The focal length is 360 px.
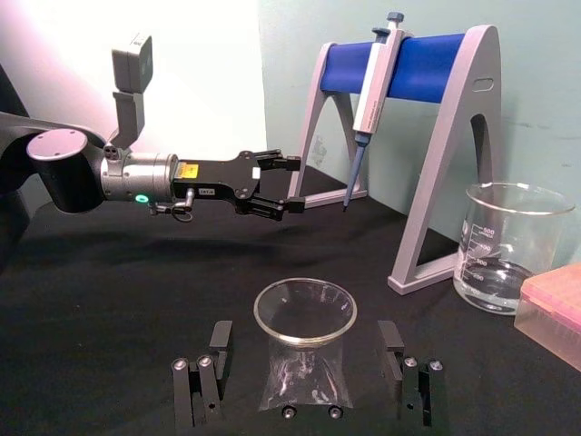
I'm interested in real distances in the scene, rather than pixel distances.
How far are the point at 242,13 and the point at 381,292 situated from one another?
907mm

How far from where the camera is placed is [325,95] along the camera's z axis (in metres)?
0.579

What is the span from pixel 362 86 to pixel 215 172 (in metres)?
0.231

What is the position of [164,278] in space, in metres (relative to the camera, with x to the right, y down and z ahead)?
(-0.155, 0.076, 0.449)

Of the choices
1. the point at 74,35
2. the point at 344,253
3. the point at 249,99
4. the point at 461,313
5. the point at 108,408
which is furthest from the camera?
the point at 249,99

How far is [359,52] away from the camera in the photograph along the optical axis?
0.482m

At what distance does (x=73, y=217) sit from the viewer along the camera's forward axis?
63.7 centimetres

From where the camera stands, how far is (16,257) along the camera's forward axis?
1.675ft

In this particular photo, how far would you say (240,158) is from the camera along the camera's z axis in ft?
1.389

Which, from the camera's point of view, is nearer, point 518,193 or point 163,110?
point 518,193

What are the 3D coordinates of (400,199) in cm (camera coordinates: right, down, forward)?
(19.4, -3.3, 61.5)

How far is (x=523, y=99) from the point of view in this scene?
393 mm

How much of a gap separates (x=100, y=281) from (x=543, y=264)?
49.7cm

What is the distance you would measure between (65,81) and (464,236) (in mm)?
997

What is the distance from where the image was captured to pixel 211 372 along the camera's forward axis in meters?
0.133

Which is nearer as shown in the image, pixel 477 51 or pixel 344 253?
pixel 477 51

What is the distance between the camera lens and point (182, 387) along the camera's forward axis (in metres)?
0.129

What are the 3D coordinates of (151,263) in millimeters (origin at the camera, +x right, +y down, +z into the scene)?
(-186, 62, 483)

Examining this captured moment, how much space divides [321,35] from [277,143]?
387 mm

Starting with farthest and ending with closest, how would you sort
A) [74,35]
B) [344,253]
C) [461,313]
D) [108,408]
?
1. [74,35]
2. [344,253]
3. [461,313]
4. [108,408]

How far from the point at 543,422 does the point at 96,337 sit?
1.283 feet

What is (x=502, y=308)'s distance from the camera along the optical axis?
363 mm

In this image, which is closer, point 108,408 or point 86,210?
point 108,408
